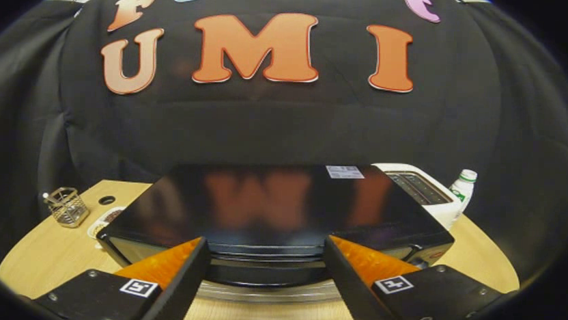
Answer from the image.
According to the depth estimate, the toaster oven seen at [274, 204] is 24.3 cm from the camera.
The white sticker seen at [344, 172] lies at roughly 34.5 cm from the camera.
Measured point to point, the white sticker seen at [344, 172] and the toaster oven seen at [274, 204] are 15.1 cm apart.
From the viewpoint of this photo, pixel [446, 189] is 35.4 cm away.
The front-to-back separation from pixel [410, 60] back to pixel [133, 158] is 15.8 cm.
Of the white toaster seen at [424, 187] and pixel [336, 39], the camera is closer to the white toaster seen at [424, 187].
